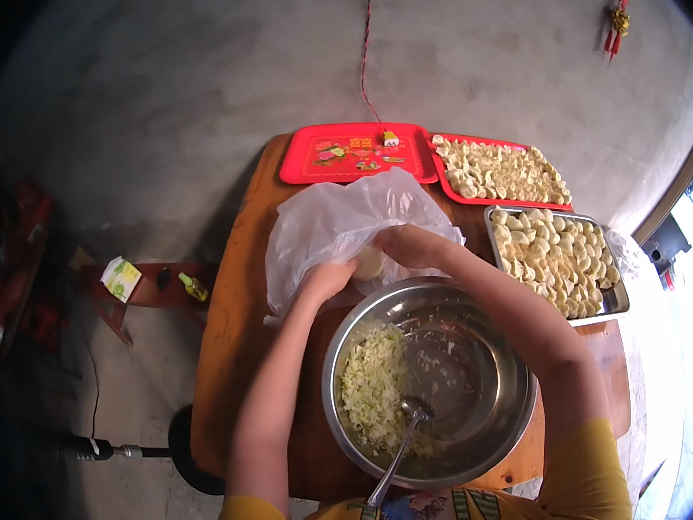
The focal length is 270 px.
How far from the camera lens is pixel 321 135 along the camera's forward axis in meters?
0.70

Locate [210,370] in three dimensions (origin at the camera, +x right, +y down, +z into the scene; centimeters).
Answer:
(-23.1, 18.3, 37.9)

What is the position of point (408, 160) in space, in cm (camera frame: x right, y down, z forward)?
(15.3, -25.0, 62.1)

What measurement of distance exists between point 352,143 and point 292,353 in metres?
0.57

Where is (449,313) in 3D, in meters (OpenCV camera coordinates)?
(0.159, 0.083, 0.387)

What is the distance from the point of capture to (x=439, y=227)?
442mm

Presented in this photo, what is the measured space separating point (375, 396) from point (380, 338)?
3.31 inches

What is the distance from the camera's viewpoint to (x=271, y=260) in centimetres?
40.9

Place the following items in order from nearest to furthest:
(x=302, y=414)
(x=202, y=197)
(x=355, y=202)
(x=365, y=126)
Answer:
1. (x=302, y=414)
2. (x=355, y=202)
3. (x=365, y=126)
4. (x=202, y=197)

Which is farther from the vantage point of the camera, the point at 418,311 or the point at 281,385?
the point at 418,311

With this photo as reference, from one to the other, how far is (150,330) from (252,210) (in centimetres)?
105.2

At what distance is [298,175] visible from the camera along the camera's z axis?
1.977ft

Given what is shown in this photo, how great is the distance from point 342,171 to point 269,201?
182 mm

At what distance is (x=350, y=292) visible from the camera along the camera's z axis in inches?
17.22

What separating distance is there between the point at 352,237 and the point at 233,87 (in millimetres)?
628

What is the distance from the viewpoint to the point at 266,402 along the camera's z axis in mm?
286

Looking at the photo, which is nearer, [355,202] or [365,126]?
[355,202]

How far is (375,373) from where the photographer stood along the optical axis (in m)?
0.34

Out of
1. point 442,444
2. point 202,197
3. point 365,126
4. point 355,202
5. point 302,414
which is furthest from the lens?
point 202,197

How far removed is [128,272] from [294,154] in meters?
0.69

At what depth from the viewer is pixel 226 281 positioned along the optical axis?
0.47m

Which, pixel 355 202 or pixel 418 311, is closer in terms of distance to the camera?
pixel 418 311

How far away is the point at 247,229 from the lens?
534mm
